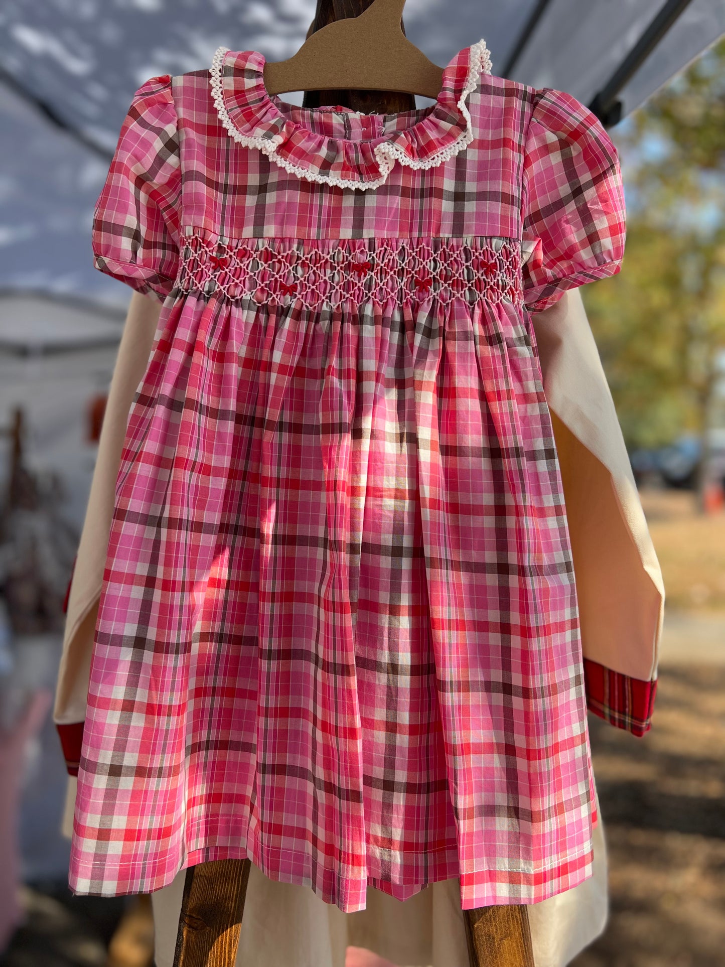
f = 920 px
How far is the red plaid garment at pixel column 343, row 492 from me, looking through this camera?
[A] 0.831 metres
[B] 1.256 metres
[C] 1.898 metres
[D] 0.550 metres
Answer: D
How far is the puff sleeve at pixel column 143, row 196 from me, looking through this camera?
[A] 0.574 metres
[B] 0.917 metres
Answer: A
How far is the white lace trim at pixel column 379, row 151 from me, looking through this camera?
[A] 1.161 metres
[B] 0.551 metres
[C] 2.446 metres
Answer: B
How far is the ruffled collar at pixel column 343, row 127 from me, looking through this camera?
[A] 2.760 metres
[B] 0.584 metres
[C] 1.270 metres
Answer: B
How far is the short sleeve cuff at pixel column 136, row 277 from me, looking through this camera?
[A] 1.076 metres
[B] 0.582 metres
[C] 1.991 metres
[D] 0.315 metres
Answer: B
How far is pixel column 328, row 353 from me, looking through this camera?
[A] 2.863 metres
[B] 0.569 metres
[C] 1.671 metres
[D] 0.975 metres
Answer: B
